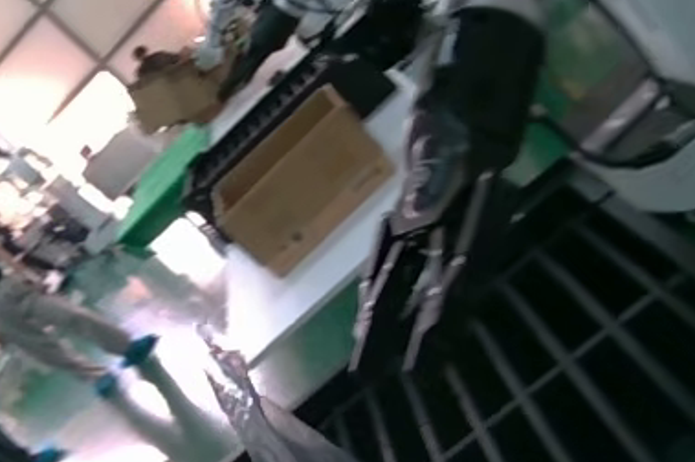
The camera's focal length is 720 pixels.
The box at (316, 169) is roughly 1.0 ft across.
